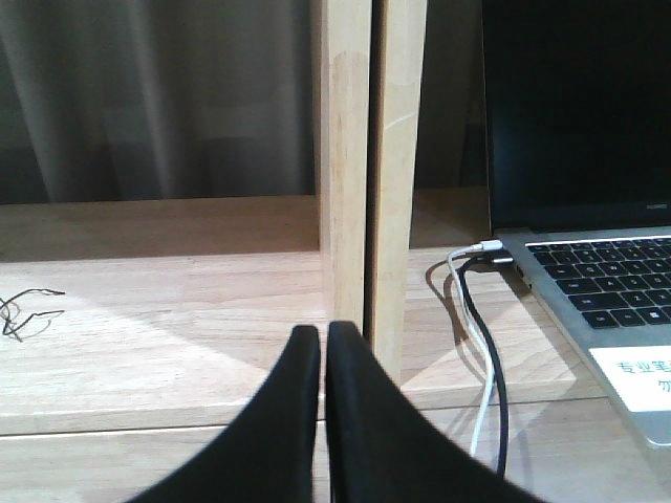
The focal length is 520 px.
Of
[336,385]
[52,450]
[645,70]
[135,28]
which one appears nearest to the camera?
[336,385]

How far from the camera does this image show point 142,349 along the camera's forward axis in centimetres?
35.6

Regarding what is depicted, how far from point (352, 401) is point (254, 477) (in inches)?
0.95

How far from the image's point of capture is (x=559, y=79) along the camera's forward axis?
18.25 inches

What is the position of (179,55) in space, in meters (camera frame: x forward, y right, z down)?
(0.585, -0.162, -0.197)

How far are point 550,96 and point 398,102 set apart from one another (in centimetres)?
28.9

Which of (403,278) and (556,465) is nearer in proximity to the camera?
(403,278)

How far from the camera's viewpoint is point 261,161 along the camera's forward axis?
25.52 inches

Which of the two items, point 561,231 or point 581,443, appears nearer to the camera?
point 581,443

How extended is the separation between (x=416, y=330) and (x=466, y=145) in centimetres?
32.6

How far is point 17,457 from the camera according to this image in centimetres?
32.3

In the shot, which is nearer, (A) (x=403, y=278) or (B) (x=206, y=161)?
(A) (x=403, y=278)

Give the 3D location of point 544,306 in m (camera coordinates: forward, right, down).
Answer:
(0.380, 0.160, 0.056)

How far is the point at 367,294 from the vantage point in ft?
0.969

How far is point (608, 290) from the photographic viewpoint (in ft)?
1.279

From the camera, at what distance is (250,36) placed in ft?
1.912

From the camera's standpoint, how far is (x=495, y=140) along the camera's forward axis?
46.9 cm

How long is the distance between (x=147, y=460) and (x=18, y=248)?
10.22 inches

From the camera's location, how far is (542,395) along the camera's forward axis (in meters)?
0.330

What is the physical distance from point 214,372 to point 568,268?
0.929 ft

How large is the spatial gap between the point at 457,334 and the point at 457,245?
0.425 ft

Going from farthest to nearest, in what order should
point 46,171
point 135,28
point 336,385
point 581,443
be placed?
point 46,171, point 135,28, point 581,443, point 336,385

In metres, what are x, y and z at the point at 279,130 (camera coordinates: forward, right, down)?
(0.631, -0.055, -0.121)
